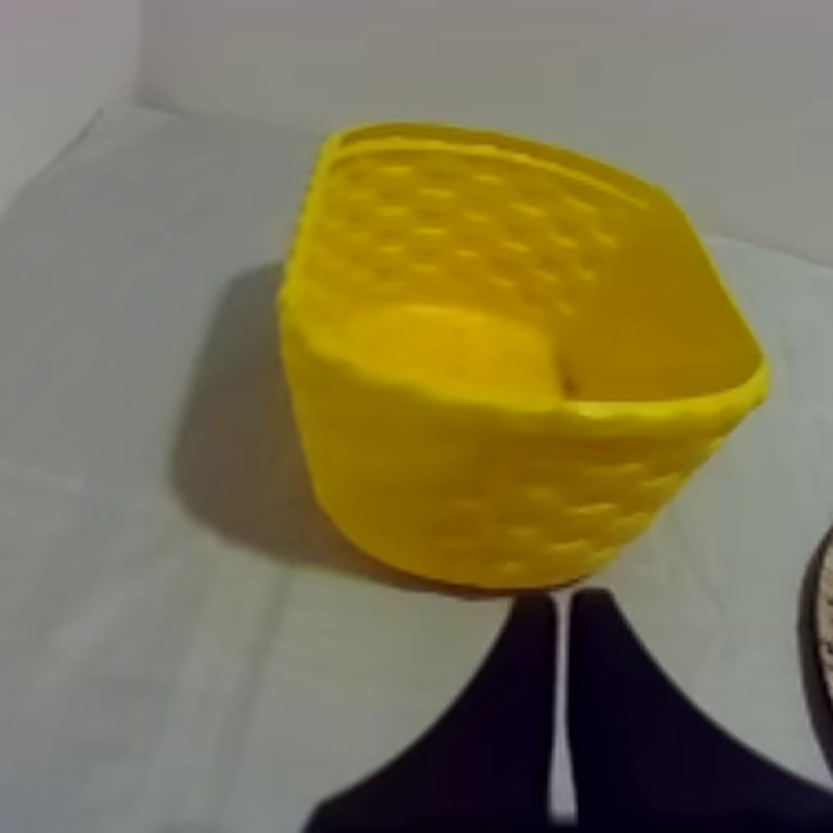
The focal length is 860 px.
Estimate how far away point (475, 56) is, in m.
0.624
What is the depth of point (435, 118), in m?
0.653
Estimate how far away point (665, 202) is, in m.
0.445
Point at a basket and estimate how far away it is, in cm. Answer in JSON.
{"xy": [523, 362], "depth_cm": 48.6}
